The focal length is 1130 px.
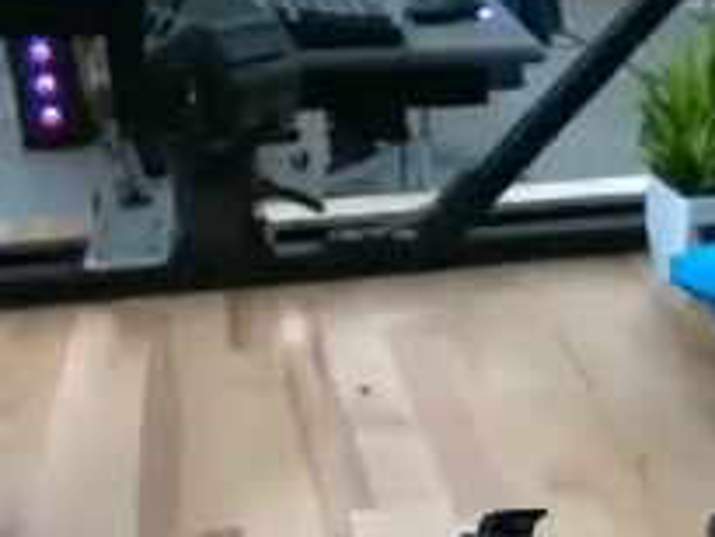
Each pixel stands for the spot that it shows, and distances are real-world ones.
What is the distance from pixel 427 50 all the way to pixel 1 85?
136.81 inches

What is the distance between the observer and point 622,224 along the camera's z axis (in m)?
0.745

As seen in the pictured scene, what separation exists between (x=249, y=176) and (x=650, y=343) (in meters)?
0.266

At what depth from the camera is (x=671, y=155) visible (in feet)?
2.112

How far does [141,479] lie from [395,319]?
7.97 inches

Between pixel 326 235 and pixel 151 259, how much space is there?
0.361ft

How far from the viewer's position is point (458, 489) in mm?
478

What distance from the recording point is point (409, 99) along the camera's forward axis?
1151mm

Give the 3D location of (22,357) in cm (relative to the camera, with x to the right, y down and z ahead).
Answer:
(-17.8, 5.0, 63.8)

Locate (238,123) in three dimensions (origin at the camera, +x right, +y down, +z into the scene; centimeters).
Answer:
(-6.6, -8.2, 67.7)

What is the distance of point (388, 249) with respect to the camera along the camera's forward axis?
73.1 cm

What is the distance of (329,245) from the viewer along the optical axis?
726mm

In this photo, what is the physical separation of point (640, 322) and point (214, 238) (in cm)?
26.5

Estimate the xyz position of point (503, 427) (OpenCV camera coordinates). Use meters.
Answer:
(0.070, 0.076, 0.531)

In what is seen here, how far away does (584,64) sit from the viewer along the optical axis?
70.6 cm

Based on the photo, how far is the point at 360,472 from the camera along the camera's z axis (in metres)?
0.497

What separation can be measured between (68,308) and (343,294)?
16.3 cm

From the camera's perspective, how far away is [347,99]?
44.96 inches
